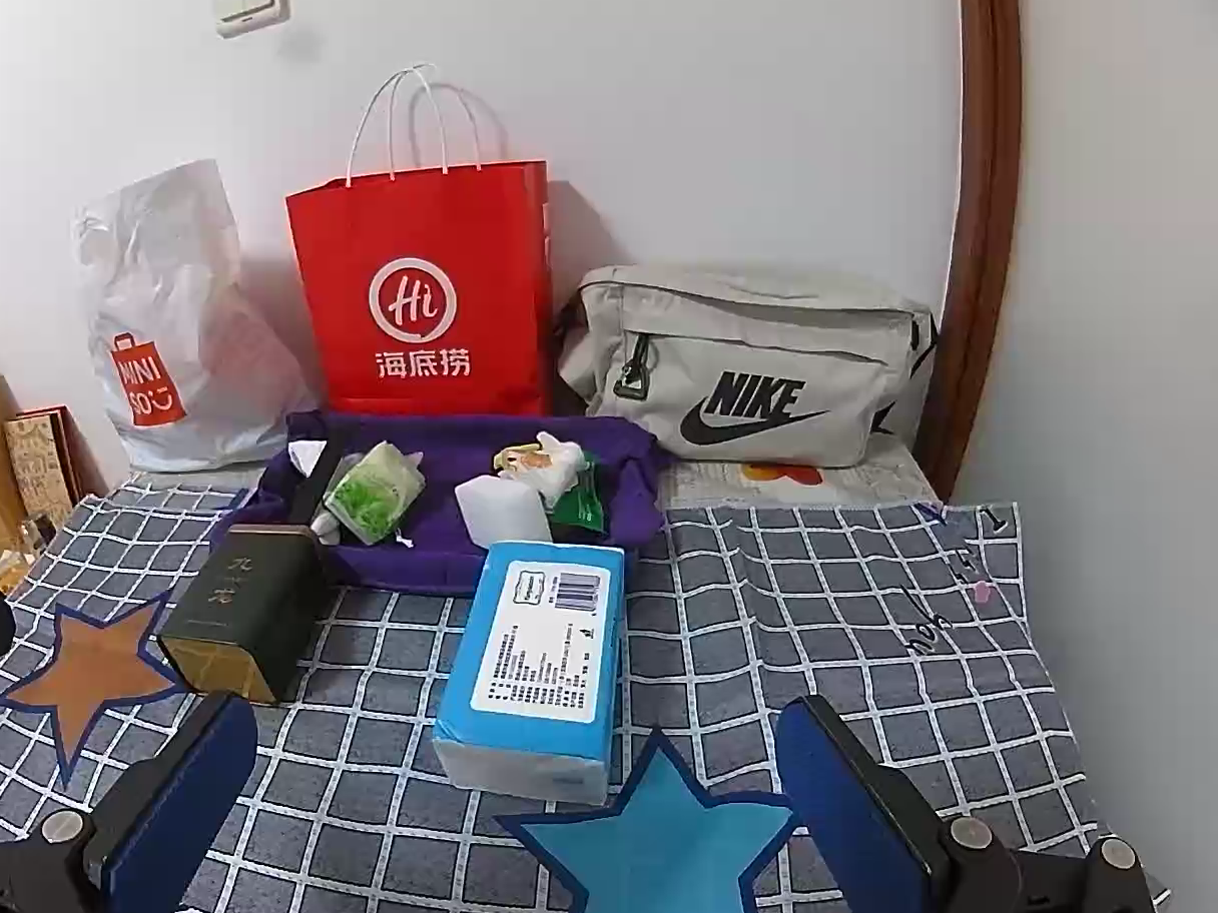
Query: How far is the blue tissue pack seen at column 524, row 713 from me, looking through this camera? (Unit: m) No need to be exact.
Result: Roughly 0.30 m from the viewpoint.
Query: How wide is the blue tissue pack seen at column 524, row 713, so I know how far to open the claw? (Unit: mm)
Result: Something like 87 mm.
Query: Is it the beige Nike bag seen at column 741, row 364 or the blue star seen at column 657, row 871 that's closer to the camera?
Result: The blue star is nearer the lens.
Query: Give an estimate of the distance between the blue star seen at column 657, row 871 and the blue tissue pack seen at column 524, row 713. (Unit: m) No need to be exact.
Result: Straight line: 0.11 m.
